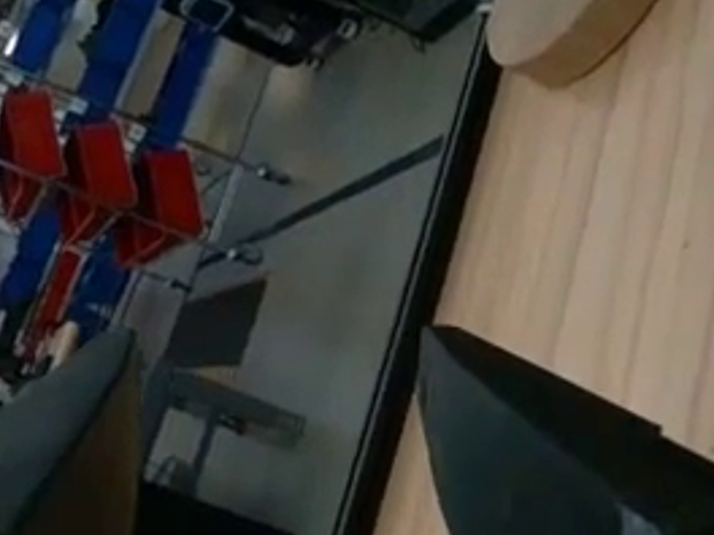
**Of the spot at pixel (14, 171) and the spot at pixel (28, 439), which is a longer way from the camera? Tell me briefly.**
The spot at pixel (14, 171), I'd say.

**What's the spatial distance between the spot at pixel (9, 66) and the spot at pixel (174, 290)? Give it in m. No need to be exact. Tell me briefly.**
I get 1.4 m.

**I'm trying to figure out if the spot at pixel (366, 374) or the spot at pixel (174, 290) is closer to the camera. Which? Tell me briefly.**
The closer one is the spot at pixel (366, 374).

